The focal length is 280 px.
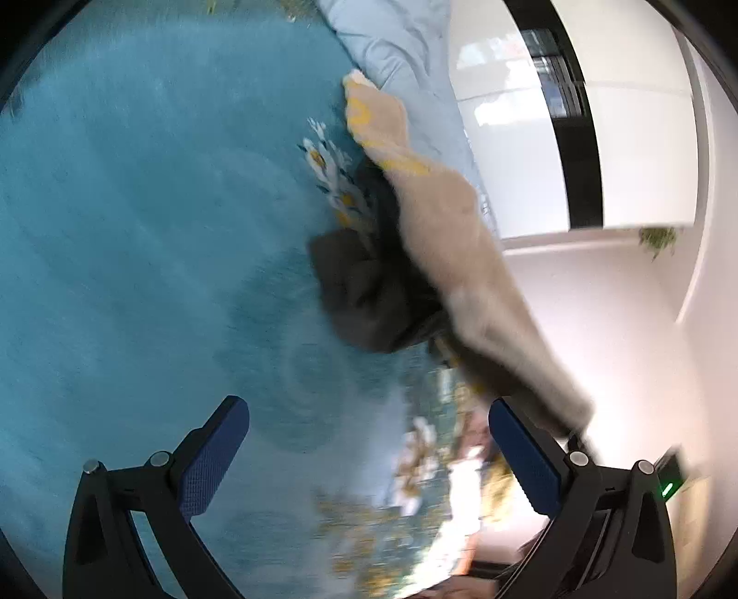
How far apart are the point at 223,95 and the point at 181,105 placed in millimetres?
49

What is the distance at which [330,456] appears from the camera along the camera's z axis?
26.3 centimetres

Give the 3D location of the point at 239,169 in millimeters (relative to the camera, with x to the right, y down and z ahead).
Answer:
(-106, -118, 199)

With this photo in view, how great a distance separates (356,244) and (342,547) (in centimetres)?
36.6

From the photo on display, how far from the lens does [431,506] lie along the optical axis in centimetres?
47.9

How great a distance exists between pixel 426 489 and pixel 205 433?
0.518 meters

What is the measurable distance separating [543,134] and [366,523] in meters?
1.861

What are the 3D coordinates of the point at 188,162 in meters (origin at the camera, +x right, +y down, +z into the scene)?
(-0.131, -0.110, 0.160)

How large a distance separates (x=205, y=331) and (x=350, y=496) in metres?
0.246

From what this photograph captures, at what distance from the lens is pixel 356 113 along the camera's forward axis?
322mm

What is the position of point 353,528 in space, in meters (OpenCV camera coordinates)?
(-0.016, 0.266, 0.276)

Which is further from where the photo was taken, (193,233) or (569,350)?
(569,350)

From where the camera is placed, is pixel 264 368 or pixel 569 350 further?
pixel 569 350

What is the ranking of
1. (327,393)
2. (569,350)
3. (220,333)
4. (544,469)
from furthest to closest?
(569,350)
(327,393)
(220,333)
(544,469)

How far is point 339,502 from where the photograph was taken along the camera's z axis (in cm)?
26.4

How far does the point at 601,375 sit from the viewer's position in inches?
73.74

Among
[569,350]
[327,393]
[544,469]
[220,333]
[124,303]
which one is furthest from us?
[569,350]

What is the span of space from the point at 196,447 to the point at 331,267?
0.239 m

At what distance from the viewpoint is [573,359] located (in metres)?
2.125

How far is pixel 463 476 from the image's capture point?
574 mm

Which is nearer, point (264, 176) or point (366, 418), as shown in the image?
point (264, 176)

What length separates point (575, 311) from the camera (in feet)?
7.701

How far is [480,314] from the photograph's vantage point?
243 millimetres
